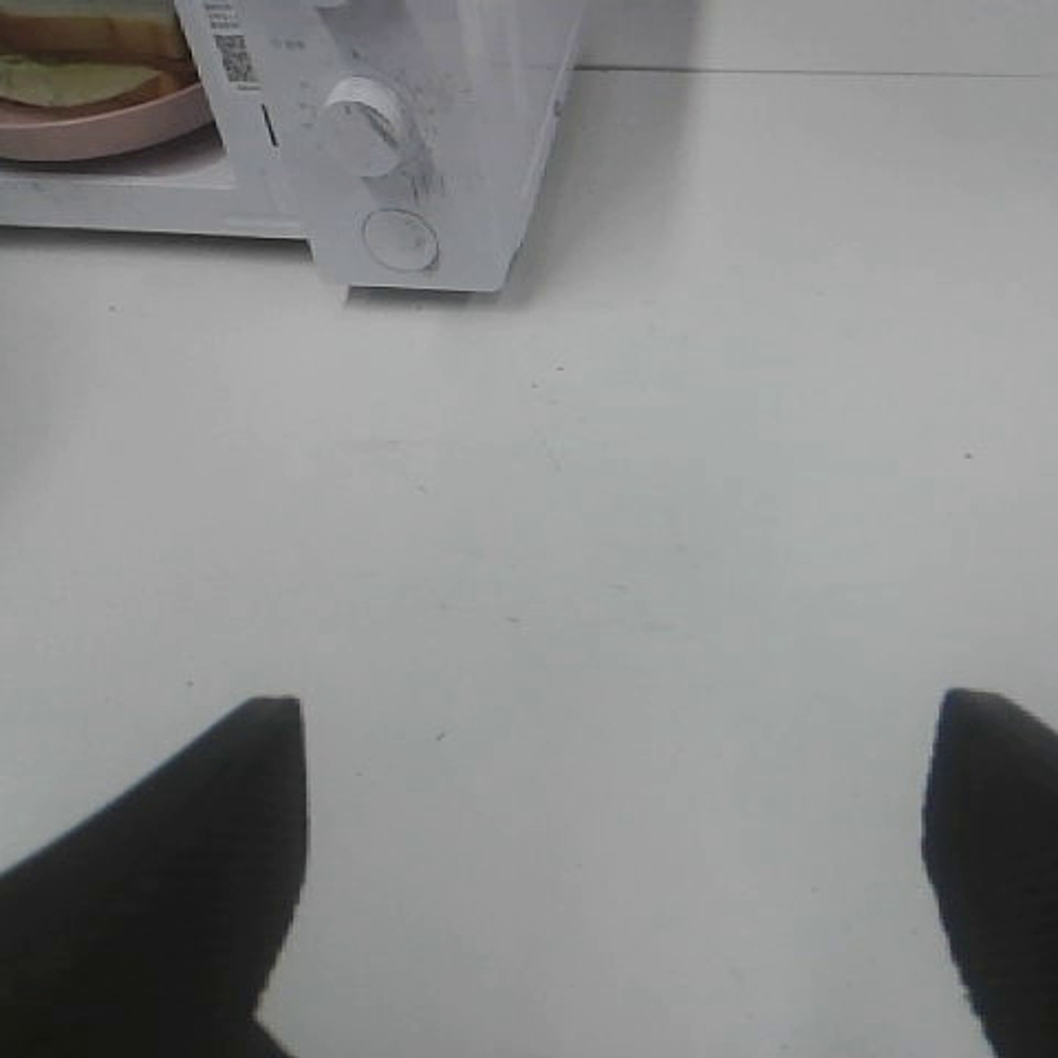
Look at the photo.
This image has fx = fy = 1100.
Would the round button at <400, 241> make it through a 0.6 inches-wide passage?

no

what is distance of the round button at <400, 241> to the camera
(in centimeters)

52.0

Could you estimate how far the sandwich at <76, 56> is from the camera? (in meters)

0.581

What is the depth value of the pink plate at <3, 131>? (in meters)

0.541

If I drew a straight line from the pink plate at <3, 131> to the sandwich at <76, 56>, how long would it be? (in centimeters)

6.8

